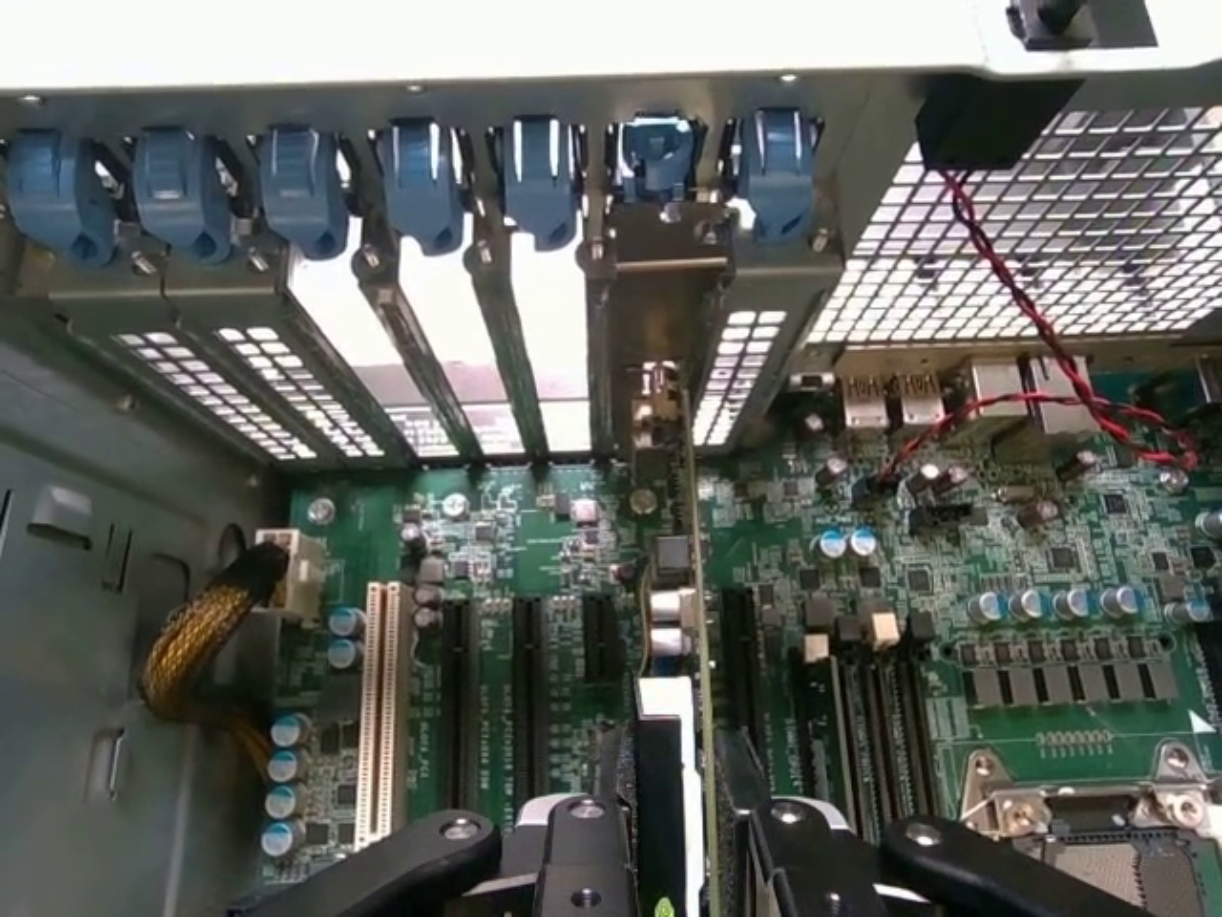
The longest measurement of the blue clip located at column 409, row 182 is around 0.02 m.
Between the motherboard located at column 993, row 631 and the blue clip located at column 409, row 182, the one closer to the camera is the blue clip.
